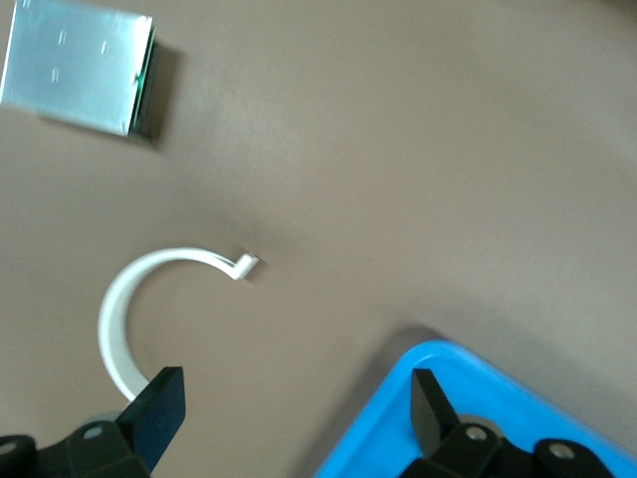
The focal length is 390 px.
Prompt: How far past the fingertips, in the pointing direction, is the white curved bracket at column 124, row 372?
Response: 202 mm

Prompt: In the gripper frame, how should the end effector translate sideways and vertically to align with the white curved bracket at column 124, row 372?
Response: left by 182 mm, then down by 82 mm

